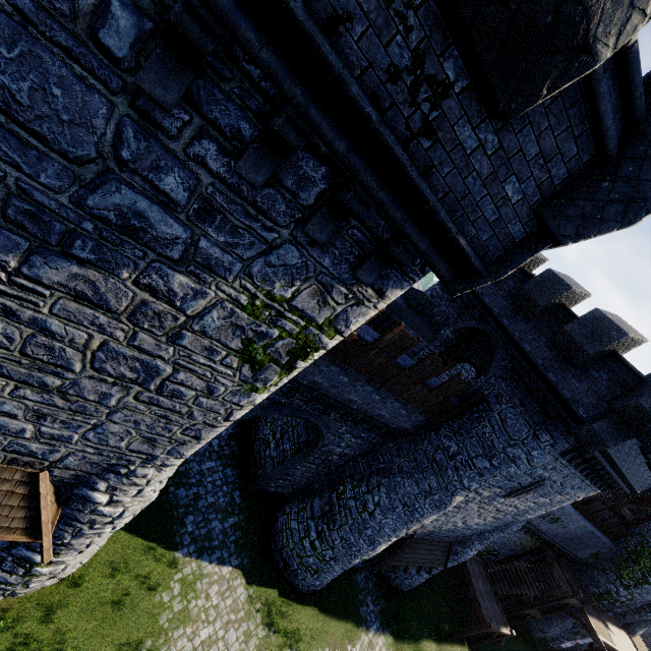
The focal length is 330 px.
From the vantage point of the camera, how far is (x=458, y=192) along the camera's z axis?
3596 mm

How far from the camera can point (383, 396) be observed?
12.2m

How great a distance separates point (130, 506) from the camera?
26.3 feet

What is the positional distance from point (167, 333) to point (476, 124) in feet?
15.3

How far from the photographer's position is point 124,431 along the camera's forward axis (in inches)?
249

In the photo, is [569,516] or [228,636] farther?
[569,516]

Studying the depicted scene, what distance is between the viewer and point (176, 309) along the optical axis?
4598mm

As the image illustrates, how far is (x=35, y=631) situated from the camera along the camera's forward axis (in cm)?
902

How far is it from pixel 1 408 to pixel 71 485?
3072mm

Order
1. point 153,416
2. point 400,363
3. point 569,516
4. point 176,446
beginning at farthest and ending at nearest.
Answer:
point 569,516 > point 400,363 > point 176,446 > point 153,416

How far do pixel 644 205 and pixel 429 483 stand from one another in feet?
41.3

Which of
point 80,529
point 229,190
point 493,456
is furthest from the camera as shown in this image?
point 493,456

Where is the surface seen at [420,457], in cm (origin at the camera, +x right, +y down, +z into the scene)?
(415, 575, 1420)

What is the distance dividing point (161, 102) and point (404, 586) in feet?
84.4

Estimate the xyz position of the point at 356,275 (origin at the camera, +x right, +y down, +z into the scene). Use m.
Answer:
(0.43, -0.69, 4.49)

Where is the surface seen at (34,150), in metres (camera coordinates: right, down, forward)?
(-2.76, -1.66, 3.08)

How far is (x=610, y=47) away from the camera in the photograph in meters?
2.44

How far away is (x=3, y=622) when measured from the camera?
859 centimetres

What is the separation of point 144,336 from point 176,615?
1242 cm

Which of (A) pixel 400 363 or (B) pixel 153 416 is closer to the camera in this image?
(B) pixel 153 416

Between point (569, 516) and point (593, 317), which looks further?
point (569, 516)

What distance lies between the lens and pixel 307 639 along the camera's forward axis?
14.5 metres

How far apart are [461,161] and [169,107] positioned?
2838 millimetres
